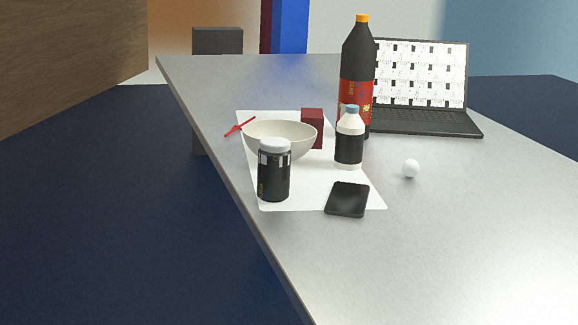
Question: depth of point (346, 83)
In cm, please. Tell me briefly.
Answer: Measured from the camera, point (346, 83) is 160 centimeters away.

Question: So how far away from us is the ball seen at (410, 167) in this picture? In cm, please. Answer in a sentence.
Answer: The range from the camera to the ball seen at (410, 167) is 141 centimeters.

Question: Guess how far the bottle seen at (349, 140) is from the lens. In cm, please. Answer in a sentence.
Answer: The scene depth at the bottle seen at (349, 140) is 142 centimeters.

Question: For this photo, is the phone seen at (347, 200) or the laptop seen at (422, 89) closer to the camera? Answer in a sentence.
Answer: Of the phone seen at (347, 200) and the laptop seen at (422, 89), nearest the camera position is the phone.

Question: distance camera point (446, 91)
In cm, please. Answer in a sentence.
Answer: From where the picture was taken, point (446, 91) is about 193 centimeters away.

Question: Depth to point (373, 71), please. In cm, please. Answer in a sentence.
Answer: Seen from the camera, point (373, 71) lies at a depth of 160 centimeters.

